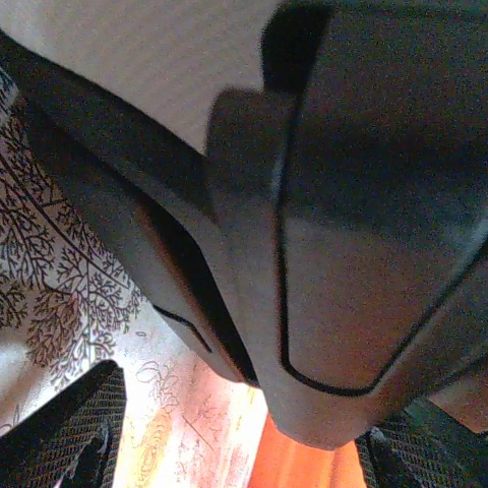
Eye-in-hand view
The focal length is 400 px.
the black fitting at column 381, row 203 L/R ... Right.
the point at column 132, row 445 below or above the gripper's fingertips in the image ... Below.
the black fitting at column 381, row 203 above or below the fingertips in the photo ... Above.
